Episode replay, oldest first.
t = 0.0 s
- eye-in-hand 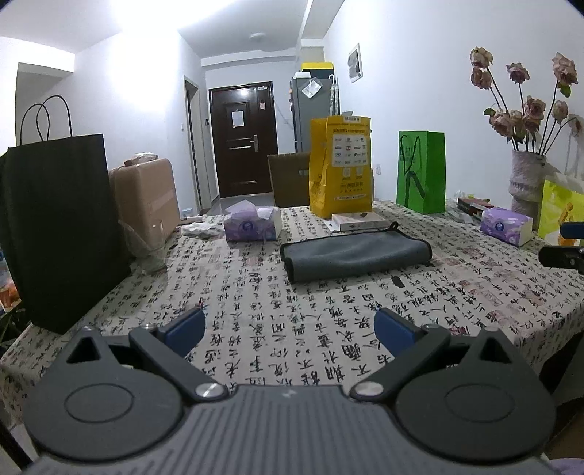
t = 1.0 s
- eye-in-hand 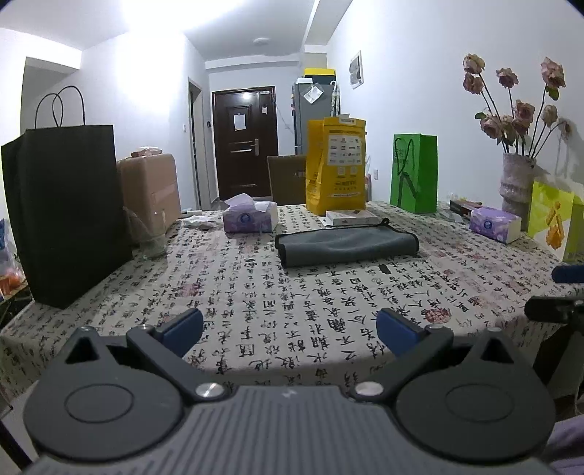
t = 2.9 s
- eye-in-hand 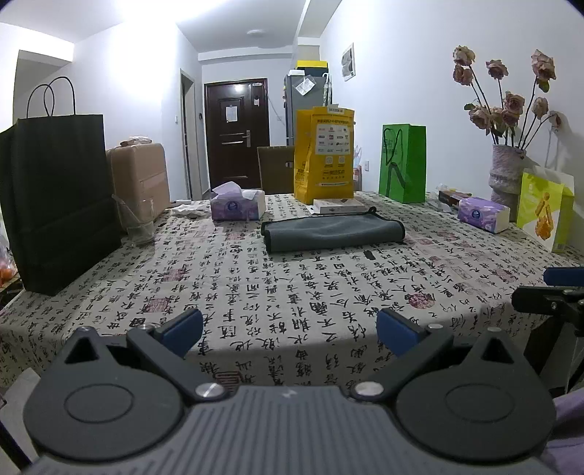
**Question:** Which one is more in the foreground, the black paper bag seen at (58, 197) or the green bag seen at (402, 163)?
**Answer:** the black paper bag

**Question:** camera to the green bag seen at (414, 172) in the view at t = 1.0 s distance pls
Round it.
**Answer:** 82 cm

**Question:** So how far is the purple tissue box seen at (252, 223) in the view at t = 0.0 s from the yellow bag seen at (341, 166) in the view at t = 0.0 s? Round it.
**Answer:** 31 cm

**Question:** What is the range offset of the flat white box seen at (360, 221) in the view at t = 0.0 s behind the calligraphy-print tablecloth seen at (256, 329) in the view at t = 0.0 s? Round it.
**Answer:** 34 cm

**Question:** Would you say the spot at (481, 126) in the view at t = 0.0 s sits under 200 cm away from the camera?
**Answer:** yes

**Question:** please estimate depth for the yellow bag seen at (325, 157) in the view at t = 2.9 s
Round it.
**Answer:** 80 cm

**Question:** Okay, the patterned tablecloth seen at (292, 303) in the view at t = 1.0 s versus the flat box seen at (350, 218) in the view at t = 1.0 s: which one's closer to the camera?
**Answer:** the patterned tablecloth

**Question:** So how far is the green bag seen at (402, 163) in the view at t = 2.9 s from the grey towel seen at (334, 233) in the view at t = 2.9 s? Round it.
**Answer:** 47 cm

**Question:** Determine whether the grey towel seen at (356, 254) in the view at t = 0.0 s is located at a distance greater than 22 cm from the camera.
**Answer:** yes

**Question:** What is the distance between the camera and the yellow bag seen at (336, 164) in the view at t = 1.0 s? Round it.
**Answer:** 79 cm

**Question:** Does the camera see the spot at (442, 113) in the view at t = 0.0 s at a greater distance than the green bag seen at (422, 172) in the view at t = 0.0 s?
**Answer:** yes

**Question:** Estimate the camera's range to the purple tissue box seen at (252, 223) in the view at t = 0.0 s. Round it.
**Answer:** 67 cm

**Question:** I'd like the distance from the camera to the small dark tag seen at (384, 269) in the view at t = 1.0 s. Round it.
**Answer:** 48 cm

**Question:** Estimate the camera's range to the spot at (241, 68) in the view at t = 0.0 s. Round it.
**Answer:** 418 cm

